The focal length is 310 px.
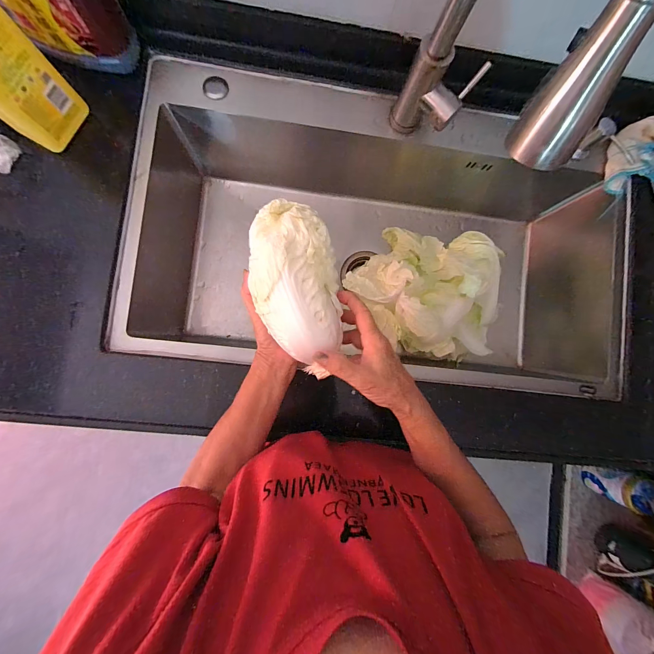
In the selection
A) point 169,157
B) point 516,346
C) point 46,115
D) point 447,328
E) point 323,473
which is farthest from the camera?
point 516,346

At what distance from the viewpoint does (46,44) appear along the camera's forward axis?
0.404 meters

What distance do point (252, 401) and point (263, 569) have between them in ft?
0.601

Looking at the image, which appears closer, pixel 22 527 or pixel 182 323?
pixel 182 323

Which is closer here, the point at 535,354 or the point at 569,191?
the point at 569,191

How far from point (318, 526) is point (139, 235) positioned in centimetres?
44.6

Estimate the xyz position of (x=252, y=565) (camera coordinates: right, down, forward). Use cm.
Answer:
(-5.2, 16.7, 21.5)

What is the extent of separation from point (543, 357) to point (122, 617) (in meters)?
0.860

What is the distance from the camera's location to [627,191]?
51.6cm

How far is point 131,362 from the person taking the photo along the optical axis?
435 mm

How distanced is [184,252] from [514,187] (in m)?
0.699

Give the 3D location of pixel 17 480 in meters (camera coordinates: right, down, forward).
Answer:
(-1.171, 0.581, 1.165)

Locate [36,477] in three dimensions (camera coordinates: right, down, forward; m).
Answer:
(-1.111, 0.576, 1.180)

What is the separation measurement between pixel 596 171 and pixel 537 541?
4.909ft

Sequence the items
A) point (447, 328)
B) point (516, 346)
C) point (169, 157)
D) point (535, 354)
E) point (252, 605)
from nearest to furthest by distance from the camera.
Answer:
1. point (252, 605)
2. point (169, 157)
3. point (447, 328)
4. point (516, 346)
5. point (535, 354)

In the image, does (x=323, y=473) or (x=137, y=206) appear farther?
(x=137, y=206)

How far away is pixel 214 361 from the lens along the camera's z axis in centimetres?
44.2

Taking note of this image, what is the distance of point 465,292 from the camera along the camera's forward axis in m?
0.548

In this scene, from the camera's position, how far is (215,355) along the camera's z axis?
0.443m

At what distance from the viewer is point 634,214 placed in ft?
1.698

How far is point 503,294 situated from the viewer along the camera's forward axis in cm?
69.2

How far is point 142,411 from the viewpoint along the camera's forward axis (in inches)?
16.98

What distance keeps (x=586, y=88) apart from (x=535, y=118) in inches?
1.21
